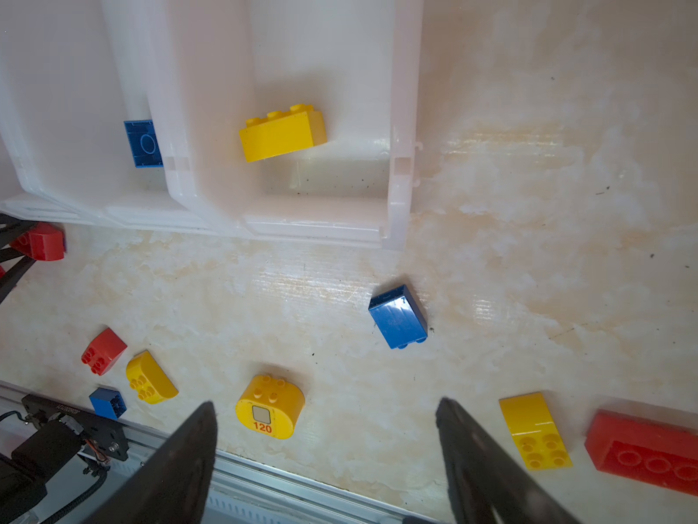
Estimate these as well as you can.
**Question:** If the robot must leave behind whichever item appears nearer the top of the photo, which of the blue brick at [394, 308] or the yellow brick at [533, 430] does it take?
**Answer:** the yellow brick

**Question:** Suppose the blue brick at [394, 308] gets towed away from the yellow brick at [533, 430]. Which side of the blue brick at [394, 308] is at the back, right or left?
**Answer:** right

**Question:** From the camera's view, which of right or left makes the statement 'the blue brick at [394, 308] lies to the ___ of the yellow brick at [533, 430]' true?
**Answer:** left

